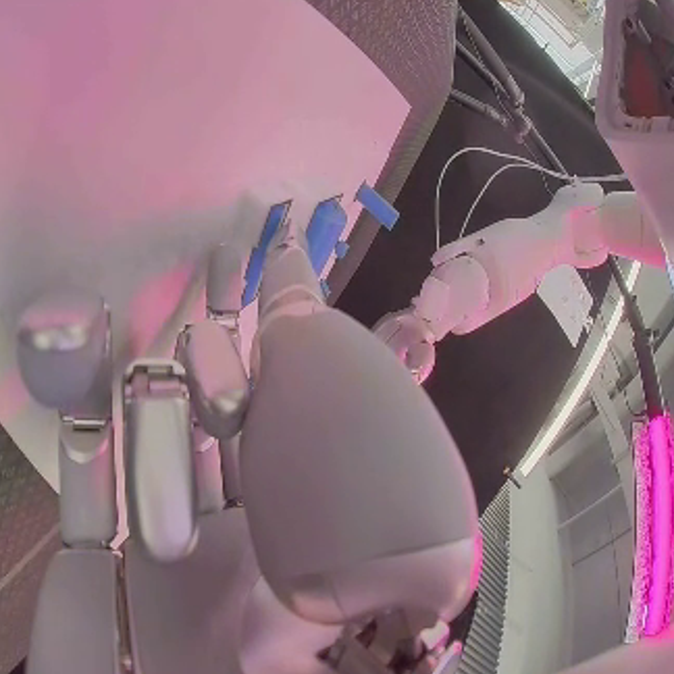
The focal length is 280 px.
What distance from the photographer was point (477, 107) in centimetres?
58.0

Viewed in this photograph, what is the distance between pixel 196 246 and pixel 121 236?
0.036 meters

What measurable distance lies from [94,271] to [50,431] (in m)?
0.055

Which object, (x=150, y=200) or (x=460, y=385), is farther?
(x=460, y=385)

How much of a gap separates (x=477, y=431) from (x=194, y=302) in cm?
121.4

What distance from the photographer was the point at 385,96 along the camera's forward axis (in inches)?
7.70

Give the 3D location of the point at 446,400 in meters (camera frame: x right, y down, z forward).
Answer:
(0.440, 0.198, 1.092)

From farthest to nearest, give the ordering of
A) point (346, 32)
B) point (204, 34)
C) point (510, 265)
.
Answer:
point (510, 265) > point (346, 32) > point (204, 34)

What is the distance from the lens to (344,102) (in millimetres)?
139

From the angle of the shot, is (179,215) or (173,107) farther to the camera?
(179,215)

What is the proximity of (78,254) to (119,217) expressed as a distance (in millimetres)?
14

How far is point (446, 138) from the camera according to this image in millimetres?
661

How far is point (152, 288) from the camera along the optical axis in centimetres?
8.2

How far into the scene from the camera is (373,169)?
0.927ft

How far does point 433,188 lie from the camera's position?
739 millimetres

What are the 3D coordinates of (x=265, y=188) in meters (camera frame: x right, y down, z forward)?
(-0.030, -0.054, 0.116)

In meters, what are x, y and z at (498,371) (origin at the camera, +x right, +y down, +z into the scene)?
(0.644, 0.105, 1.046)

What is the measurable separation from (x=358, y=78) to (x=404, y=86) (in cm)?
12.7

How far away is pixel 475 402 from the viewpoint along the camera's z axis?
107.6cm

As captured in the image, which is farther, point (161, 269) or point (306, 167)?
point (306, 167)

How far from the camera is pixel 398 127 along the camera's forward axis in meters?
0.292

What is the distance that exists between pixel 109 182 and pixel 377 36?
0.538ft

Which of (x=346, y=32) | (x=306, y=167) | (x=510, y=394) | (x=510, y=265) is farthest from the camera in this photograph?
(x=510, y=394)
